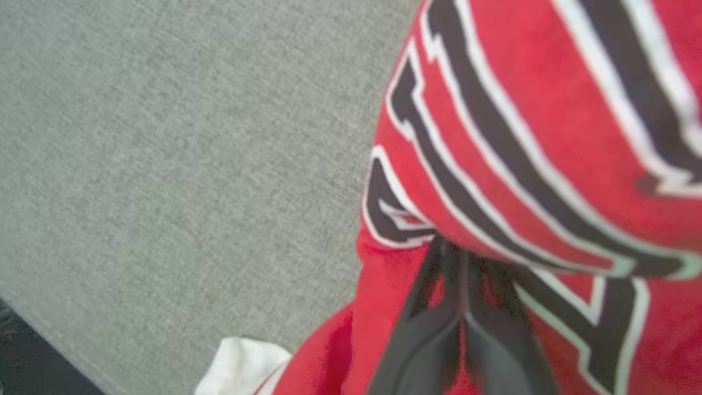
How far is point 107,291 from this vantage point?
0.175m

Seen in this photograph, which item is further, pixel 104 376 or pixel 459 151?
pixel 104 376

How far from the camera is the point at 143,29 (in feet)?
0.570

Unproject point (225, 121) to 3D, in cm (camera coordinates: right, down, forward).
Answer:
(-3.7, -2.3, 16.0)

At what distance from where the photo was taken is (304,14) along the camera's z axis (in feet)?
0.503

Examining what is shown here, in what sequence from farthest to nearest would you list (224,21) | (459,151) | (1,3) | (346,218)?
1. (1,3)
2. (224,21)
3. (346,218)
4. (459,151)

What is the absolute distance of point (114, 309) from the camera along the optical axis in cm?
17.4

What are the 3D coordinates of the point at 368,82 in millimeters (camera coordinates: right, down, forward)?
(5, -33, 144)

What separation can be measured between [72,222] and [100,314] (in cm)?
3.2

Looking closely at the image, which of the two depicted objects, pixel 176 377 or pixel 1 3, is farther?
pixel 1 3

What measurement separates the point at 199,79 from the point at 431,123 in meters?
0.112

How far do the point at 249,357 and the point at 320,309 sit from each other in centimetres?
2.7

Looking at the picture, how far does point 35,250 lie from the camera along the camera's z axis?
0.188 metres

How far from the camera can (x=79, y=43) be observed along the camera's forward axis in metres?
0.183

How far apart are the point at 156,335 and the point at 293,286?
0.052 metres

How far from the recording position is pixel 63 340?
0.184 metres

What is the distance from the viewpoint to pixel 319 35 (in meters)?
0.151

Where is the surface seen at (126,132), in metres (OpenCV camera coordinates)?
(-0.070, -0.021, 0.173)

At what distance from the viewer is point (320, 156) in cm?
14.7

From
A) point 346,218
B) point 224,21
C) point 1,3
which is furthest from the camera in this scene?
point 1,3

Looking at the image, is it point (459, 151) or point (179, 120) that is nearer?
point (459, 151)

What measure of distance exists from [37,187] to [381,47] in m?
0.129

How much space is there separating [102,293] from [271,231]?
0.066 metres
